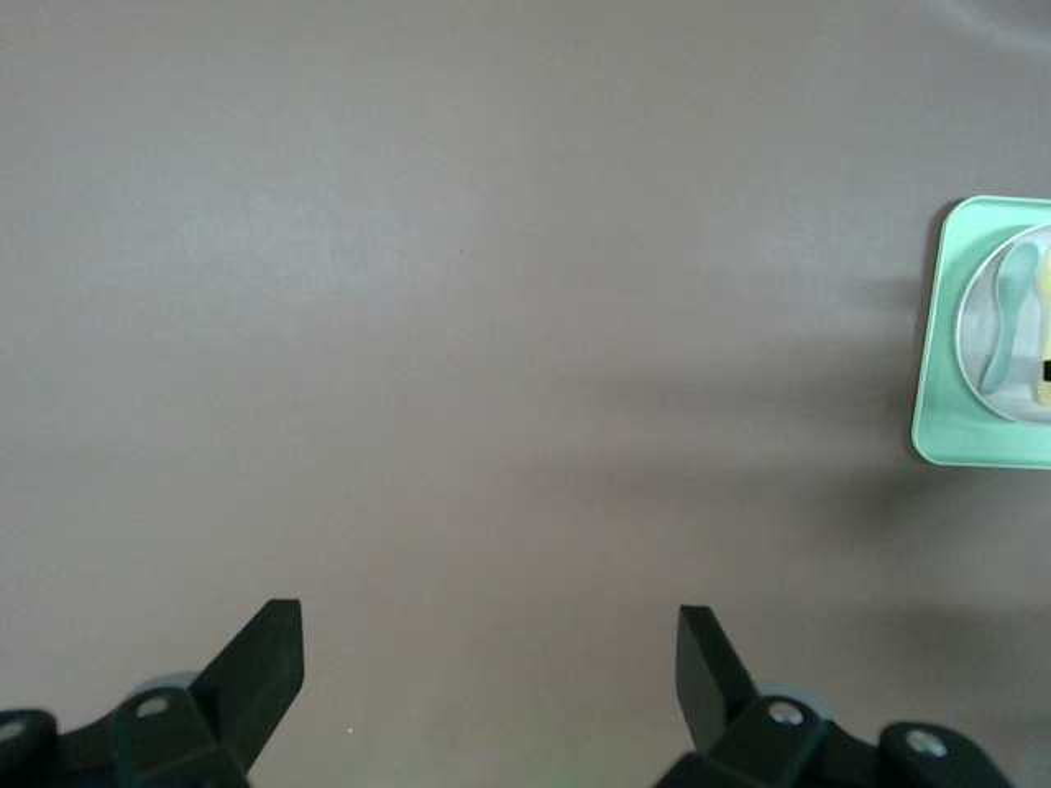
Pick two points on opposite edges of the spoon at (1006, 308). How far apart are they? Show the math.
True span: about 14.8 cm
Edges: (982, 393), (1025, 243)
Apparent span = sqrt((1025 - 982)^2 + (393 - 243)^2) = 156 px
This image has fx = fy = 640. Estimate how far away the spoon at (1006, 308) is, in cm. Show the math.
Distance from the camera = focal length * true span / apparent span = 640 * 14.8 / 156 = 60.7 cm
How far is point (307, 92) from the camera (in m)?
0.578
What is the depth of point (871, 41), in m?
0.594
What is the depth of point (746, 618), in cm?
66.7
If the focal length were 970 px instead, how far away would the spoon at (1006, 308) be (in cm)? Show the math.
Distance from the camera = focal length * true span / apparent span = 970 * 14.8 / 156 = 92.0 cm
